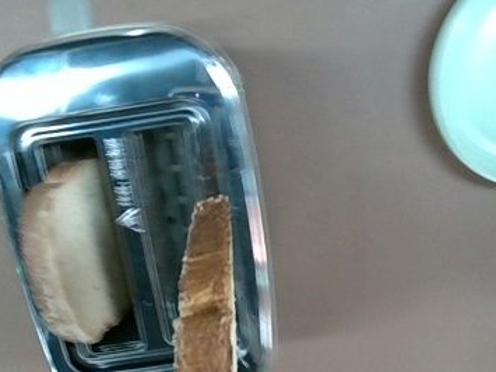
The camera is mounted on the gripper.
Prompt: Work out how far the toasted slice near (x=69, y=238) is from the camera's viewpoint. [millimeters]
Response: 302 millimeters

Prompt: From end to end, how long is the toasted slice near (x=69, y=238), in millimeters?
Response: 104 millimeters

